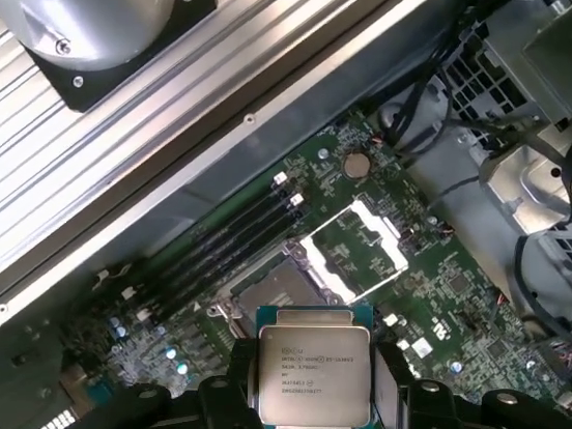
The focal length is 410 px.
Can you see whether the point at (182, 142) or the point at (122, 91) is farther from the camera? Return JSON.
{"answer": "point at (122, 91)"}

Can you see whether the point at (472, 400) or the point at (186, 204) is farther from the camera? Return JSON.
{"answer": "point at (472, 400)"}

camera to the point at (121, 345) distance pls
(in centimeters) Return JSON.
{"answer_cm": 32.5}

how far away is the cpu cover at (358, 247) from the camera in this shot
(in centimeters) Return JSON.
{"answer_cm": 32.3}

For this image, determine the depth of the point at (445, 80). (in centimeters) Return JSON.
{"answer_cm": 31.5}

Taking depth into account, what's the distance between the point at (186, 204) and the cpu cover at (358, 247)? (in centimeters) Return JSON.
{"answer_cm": 13.9}

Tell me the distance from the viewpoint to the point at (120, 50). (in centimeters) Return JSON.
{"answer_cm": 33.8}

